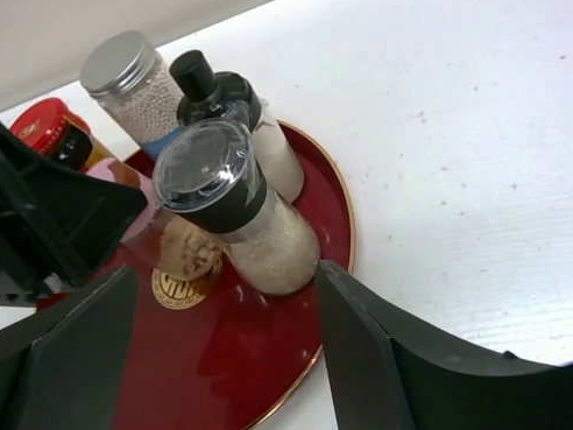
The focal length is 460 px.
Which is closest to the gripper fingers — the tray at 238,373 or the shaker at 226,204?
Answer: shaker
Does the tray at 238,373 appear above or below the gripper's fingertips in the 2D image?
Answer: below
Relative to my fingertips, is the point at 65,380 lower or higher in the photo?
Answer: lower
